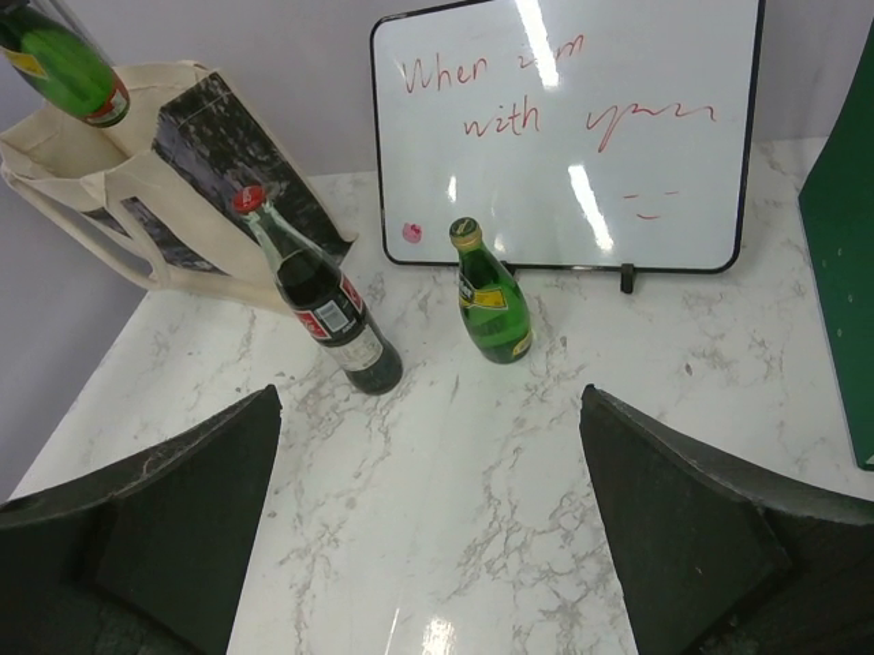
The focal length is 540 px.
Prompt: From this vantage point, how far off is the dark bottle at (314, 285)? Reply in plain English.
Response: Seen from the camera, the dark bottle at (314, 285) lies at a depth of 48.1 cm.

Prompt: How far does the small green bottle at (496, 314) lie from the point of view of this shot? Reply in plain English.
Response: In this image, the depth of the small green bottle at (496, 314) is roughly 52.4 cm.

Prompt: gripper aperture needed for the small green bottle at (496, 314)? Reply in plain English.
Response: The physical width of the small green bottle at (496, 314) comes out to 5.5 cm.

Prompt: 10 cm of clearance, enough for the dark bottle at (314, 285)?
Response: Yes.

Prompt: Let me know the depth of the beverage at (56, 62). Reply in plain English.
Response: The depth of the beverage at (56, 62) is 46.5 cm.

